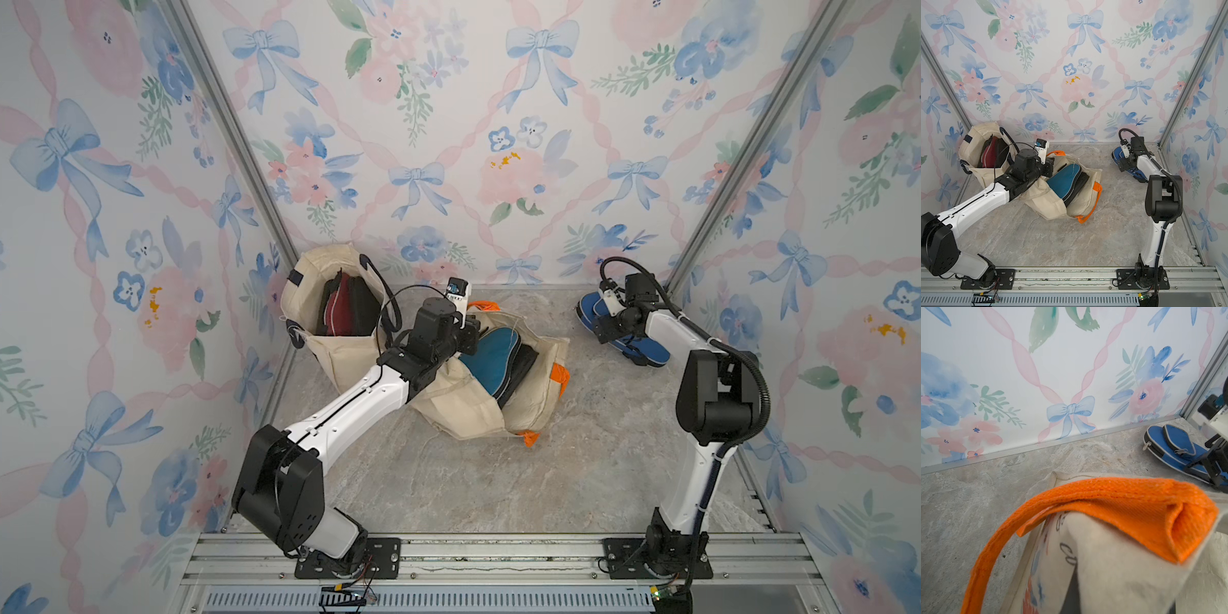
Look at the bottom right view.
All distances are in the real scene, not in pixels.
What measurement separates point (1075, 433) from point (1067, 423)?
5.1 cm

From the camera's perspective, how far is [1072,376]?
1.358ft

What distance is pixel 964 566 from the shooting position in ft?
0.98

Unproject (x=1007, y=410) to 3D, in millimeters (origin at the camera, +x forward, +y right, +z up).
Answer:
(413, -153, 108)

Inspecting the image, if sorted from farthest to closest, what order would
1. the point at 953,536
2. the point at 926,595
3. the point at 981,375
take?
1. the point at 981,375
2. the point at 953,536
3. the point at 926,595

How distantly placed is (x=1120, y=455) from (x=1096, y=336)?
27.6 centimetres

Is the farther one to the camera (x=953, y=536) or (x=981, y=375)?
(x=981, y=375)

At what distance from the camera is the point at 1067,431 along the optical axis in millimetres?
520

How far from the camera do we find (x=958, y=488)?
1.269 ft

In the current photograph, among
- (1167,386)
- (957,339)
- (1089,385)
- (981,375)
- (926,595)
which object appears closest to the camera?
(926,595)

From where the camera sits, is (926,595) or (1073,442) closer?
(926,595)

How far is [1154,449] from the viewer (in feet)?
1.49

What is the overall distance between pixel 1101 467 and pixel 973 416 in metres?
0.32

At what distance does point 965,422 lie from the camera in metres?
0.40

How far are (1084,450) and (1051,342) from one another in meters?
0.25

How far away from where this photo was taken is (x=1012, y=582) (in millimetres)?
285

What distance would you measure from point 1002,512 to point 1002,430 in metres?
0.19

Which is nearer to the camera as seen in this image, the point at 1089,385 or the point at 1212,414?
the point at 1212,414

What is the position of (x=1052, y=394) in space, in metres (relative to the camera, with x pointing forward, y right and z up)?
(0.426, -0.052, 0.150)

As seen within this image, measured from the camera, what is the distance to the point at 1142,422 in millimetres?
601

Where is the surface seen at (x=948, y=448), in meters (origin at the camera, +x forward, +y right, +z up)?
(0.423, -0.289, 0.026)

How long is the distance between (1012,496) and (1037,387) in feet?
0.77

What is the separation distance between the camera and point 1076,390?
1.451 ft
